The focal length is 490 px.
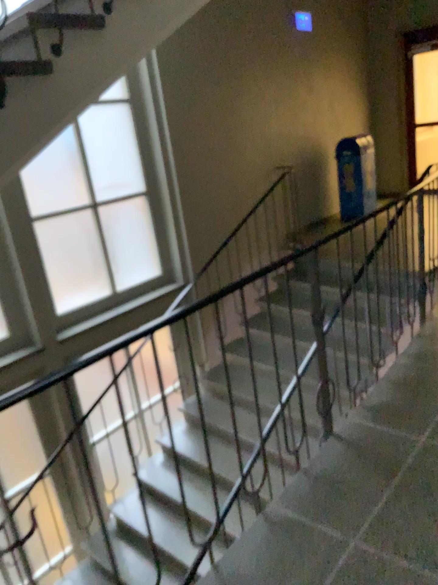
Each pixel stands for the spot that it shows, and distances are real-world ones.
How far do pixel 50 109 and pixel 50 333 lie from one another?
246 cm

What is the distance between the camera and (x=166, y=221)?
4926 millimetres

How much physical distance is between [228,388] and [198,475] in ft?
3.83

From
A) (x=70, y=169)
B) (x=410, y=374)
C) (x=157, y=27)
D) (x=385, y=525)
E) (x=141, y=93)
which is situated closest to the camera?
(x=385, y=525)

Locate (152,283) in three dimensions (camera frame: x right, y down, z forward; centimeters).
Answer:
(-66, -3, 498)

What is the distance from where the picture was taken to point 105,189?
449 cm

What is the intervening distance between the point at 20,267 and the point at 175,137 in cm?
204

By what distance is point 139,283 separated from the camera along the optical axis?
4871 mm

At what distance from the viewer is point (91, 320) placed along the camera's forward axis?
172 inches

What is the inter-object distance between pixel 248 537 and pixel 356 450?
0.64 m

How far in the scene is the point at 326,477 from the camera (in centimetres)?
204

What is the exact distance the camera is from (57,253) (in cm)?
416

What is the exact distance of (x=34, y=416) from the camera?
412 cm

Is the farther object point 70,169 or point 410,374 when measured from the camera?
point 70,169

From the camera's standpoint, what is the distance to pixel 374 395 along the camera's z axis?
263 centimetres

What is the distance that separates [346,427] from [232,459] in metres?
1.89

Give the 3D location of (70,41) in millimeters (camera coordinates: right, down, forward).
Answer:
(-585, -972, 1958)

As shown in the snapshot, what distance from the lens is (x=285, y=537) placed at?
1.78 meters

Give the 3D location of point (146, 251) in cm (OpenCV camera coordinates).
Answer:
(-72, -35, 496)

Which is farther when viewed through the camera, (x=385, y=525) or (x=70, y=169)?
(x=70, y=169)

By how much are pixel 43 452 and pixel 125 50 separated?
11.2 ft

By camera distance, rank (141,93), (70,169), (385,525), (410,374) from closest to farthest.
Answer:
(385,525)
(410,374)
(70,169)
(141,93)
